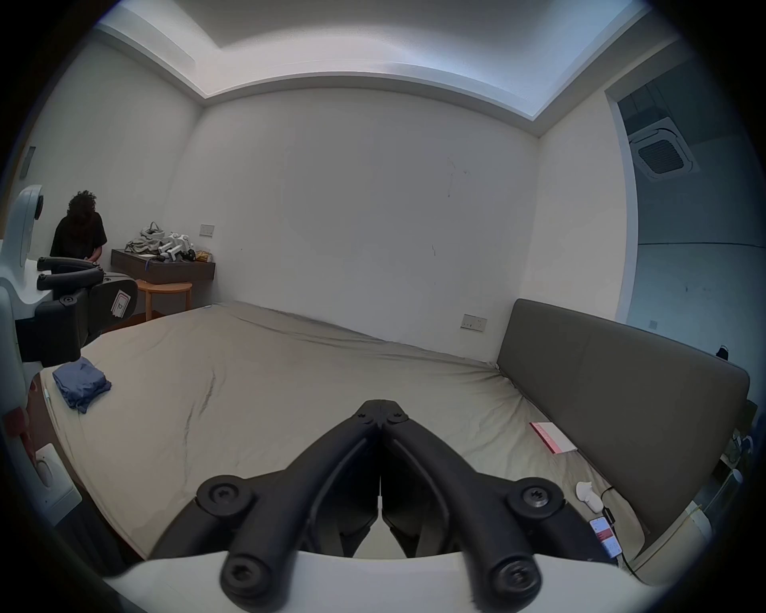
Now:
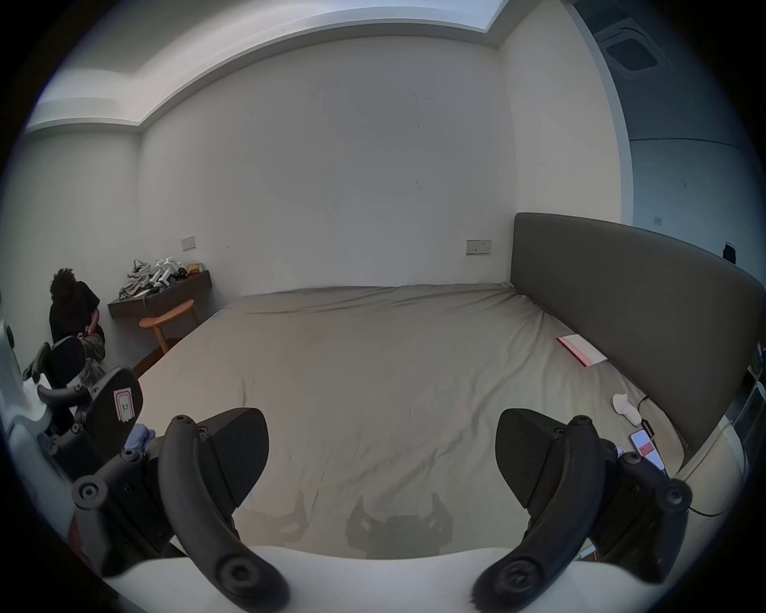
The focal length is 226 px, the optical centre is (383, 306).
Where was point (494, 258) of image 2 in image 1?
[486, 337]
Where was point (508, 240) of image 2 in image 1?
[503, 322]
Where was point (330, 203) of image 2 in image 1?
[349, 244]
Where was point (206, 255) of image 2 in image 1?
[218, 248]
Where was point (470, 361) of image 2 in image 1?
[440, 427]
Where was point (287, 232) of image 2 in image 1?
[300, 256]
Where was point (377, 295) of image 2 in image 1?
[366, 343]
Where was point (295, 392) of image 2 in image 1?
[261, 405]
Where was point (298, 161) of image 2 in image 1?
[333, 194]
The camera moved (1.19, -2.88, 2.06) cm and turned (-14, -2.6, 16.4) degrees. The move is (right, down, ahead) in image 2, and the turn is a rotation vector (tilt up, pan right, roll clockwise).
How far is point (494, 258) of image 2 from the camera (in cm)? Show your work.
Match in image 1: (486, 337)
Lens distortion: too large to triangulate
Depth by eye ≈ 140.7 cm
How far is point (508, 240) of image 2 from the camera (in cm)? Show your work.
Match in image 1: (503, 322)
Lens distortion: too large to triangulate
Depth by eye ≈ 134.9 cm
